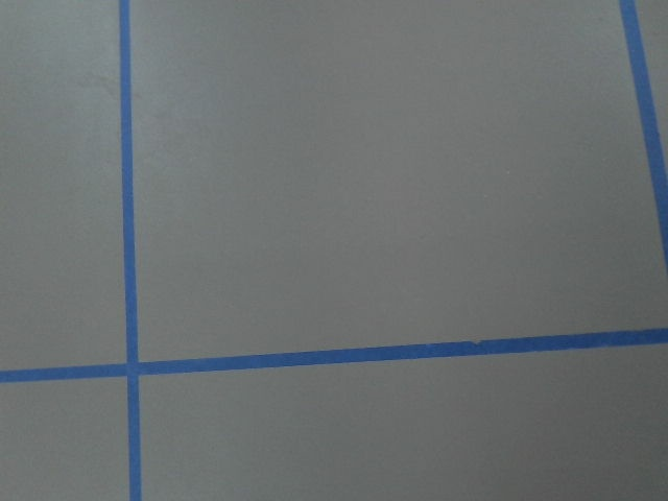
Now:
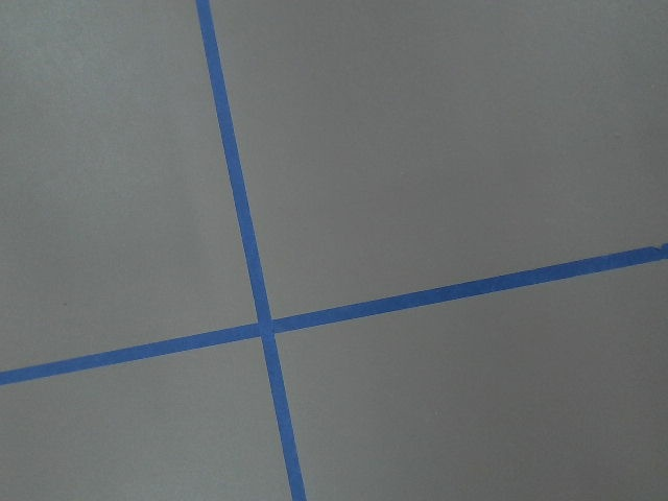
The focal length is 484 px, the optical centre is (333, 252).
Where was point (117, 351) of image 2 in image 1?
[9, 371]
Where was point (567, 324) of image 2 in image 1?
[388, 402]
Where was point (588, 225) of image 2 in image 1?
[416, 314]
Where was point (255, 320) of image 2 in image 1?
[124, 361]
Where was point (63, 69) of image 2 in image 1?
[9, 126]
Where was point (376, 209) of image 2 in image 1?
[239, 276]
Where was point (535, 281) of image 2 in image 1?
[365, 359]
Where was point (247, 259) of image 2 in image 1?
[127, 306]
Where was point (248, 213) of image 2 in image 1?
[134, 266]
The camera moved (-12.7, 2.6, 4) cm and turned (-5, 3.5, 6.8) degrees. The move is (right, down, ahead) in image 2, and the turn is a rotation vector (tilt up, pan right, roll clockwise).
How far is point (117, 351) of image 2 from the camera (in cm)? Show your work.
Same point in image 1: (9, 371)
Lens distortion: small
Without the rotation = (9, 371) rotated by (5, -3.5, -6.8) degrees = (-13, 371)
Disparity in x = -13 - 117 = -130 px
Pixels from centre = -13 - 333 = -346 px
Depth = (focal length * move right - pixels from centre * move ahead) / disparity = (484 * (-12.7) - (-346) * 4) / (-130) = (-6146.8 - (-1384)) / (-130) = -4762.8 / (-130) = 36.6 cm
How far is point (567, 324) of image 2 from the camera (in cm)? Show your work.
Same point in image 1: (388, 402)
Lens distortion: small
Without the rotation = (388, 402) rotated by (5, -3.5, -6.8) degrees = (372, 351)
Disparity in x = 372 - 567 = -195 px
Pixels from centre = 372 - 333 = 39 px
Depth = (focal length * move right - pixels from centre * move ahead) / disparity = (484 * (-12.7) - 39 * 4) / (-195) = (-6146.8 - 156) / (-195) = -6302.8 / (-195) = 32.3 cm
